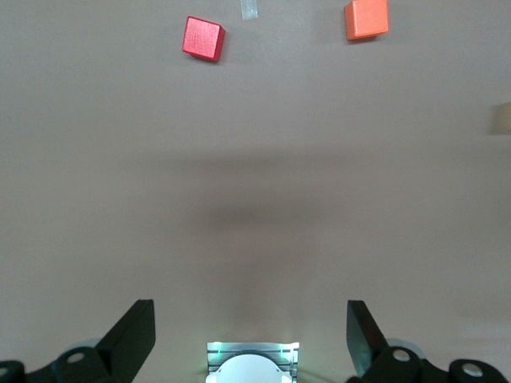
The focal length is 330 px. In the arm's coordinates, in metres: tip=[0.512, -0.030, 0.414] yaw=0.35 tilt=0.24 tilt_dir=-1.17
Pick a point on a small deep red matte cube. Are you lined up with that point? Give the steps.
Small deep red matte cube: at (203, 35)
Spot straight below the gripper: (263, 140)
Offset right in the picture ~ -0.081 m
Offset up in the picture ~ 0.165 m
Picture right, in the arm's axes = (cos(yaw), sin(yaw)) = (cos(0.35), sin(0.35)) = (0.939, 0.343)
Picture up, in the arm's axes = (-sin(yaw), cos(yaw)) = (-0.343, 0.939)
Move = offset right * picture right + offset up * picture up = -0.081 * (0.939, 0.343) + 0.165 * (-0.343, 0.939) = (-0.133, 0.127) m
Target = tip + move = (0.512, -0.030) + (-0.133, 0.127) = (0.379, 0.097) m
Length of the move = sqrt((-0.133)**2 + 0.127**2) = 0.184 m
Lined up (within 0.02 m)? 0.184 >= 0.02, so no
